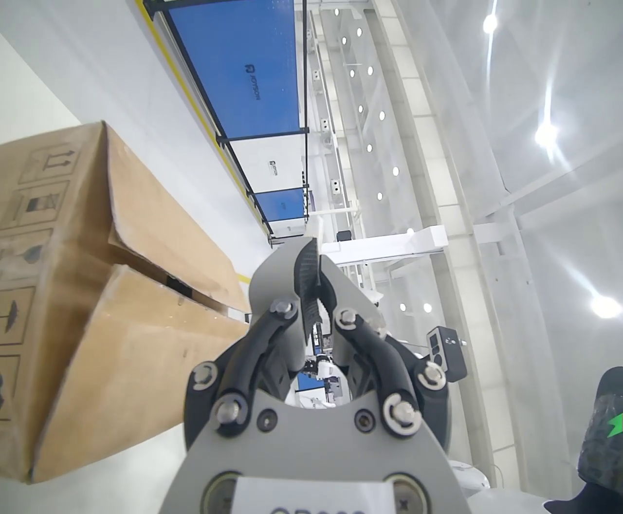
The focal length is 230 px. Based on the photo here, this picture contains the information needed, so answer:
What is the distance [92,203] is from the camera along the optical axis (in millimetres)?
155

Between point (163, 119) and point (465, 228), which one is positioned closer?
point (163, 119)

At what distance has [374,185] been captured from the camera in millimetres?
8671

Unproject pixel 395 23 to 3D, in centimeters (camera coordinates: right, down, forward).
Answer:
(266.0, -810.6, 749.8)

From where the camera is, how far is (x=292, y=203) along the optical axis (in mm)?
4697

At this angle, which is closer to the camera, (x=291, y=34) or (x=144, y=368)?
(x=144, y=368)

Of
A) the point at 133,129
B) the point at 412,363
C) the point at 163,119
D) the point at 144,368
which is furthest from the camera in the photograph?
the point at 163,119

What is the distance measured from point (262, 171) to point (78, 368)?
375.8 centimetres

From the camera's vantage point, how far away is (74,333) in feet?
0.435

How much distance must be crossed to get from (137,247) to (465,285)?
24.359ft

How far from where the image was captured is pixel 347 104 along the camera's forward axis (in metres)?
8.550

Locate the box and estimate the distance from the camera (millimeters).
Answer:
[122, 340], 145 millimeters

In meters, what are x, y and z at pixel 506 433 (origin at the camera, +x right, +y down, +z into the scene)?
(4.444, 4.197, 5.047)

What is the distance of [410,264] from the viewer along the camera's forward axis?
27.794 feet

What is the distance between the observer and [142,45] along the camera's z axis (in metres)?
1.373

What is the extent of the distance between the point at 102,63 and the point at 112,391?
1.669m

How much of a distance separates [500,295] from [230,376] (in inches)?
283.43

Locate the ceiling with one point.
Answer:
(486, 195)

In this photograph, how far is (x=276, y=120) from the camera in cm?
266.8
